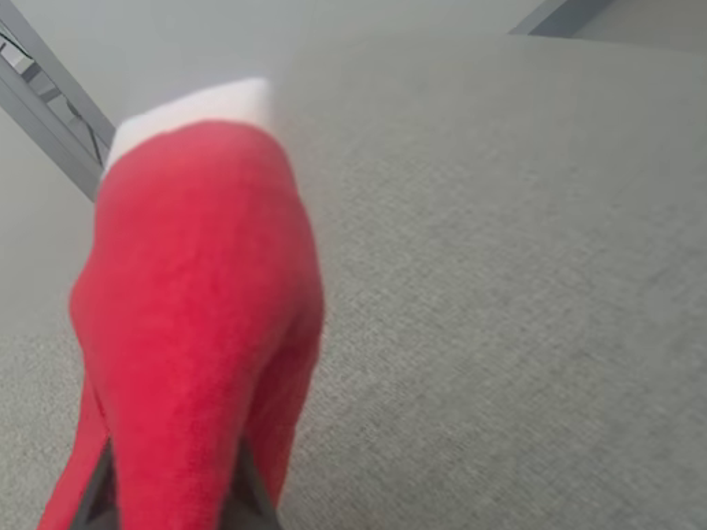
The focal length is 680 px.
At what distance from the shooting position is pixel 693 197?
0.764 ft

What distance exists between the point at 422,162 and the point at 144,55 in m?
0.47

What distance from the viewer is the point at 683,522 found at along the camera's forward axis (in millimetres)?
164

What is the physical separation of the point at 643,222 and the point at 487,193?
5.5cm

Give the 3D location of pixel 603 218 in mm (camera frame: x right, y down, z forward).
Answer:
(74, -13, 240)

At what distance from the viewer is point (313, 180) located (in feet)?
1.10

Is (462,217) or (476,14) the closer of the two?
(462,217)

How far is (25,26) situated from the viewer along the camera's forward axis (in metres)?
0.61

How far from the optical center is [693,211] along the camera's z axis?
22.8cm

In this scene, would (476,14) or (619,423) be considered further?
(476,14)

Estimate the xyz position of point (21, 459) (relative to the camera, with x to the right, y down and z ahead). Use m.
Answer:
(-0.147, 0.086, 0.274)

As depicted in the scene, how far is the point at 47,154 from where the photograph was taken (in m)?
0.65

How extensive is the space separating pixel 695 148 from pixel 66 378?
26.3 centimetres

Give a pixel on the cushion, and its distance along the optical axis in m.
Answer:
(659, 425), 0.182 m

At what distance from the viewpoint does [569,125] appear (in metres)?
0.28

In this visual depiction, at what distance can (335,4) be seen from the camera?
2.534 feet

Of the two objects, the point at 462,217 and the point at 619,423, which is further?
the point at 462,217

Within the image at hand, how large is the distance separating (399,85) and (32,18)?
1.390 ft
